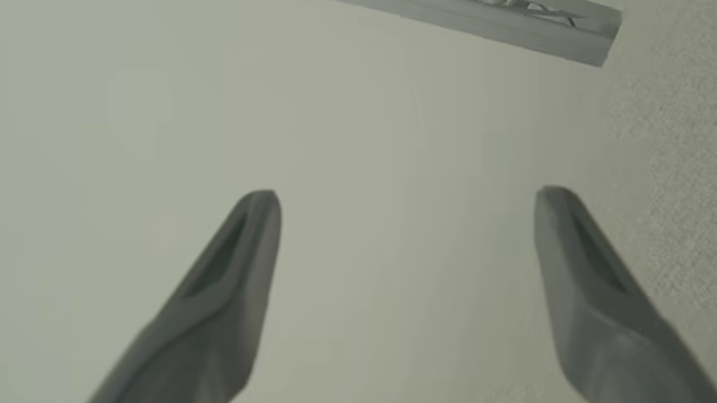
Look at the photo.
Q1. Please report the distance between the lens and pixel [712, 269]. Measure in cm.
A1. It's about 23.1 cm away.

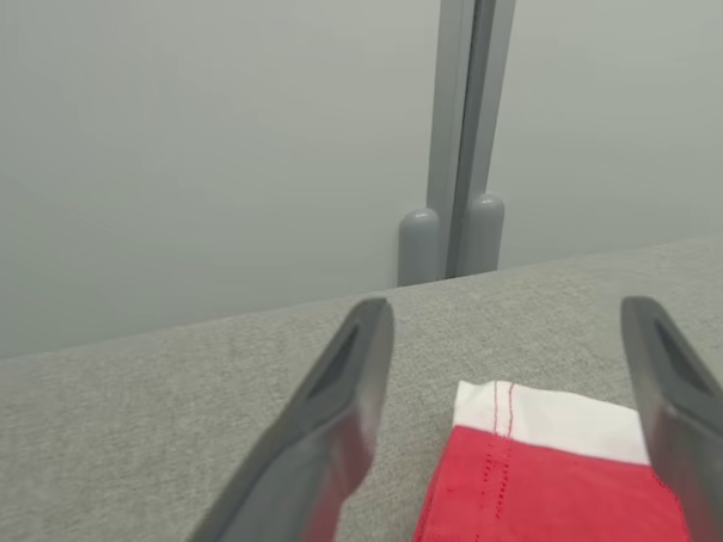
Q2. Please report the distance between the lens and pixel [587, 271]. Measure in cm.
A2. It's about 27.8 cm away.

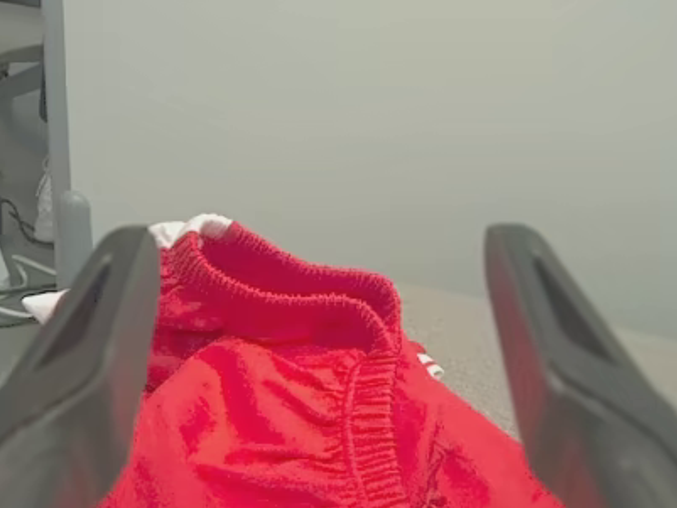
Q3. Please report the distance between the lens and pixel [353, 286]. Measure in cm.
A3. It's about 32.7 cm away.

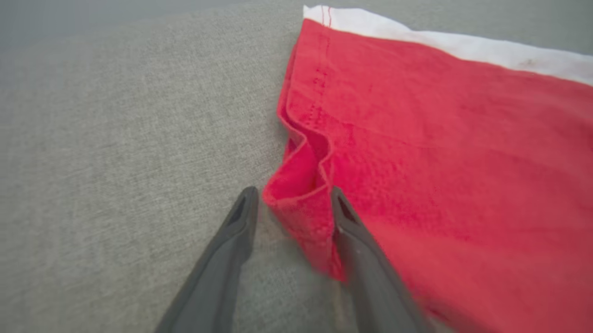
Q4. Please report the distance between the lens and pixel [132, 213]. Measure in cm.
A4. It's about 8.1 cm away.

